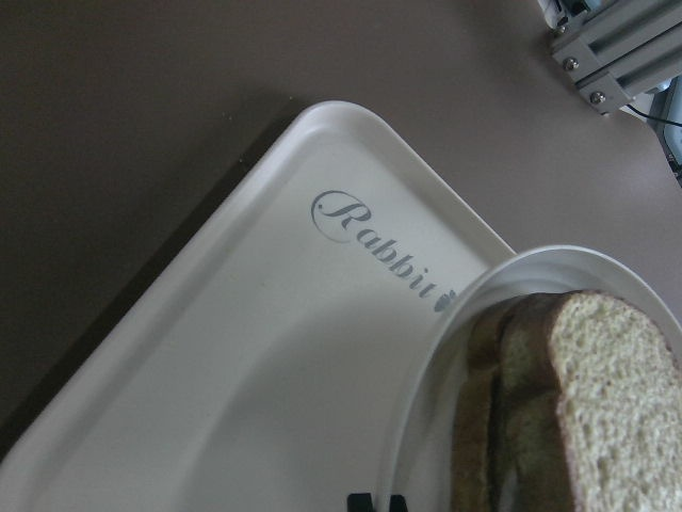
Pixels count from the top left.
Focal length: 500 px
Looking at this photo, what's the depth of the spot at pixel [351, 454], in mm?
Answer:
The camera is 202 millimetres from the spot at pixel [351, 454].
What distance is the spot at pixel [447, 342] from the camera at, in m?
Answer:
Roughly 0.196 metres.
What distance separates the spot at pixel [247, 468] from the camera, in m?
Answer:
The spot at pixel [247, 468] sits about 0.180 metres away.
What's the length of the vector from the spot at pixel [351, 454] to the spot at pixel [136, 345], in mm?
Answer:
Best guess: 95 millimetres.
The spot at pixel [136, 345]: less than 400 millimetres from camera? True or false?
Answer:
true
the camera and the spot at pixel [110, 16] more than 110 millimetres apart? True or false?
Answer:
true
